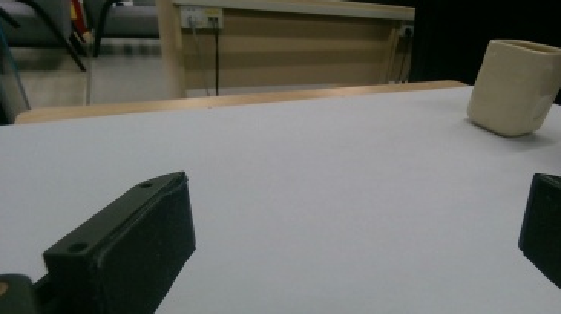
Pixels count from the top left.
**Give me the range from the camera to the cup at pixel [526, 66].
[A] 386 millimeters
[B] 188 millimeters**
A

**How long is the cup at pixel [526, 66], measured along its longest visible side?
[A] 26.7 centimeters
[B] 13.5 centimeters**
B

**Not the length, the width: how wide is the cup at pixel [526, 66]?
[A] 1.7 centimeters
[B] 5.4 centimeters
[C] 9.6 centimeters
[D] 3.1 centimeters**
C

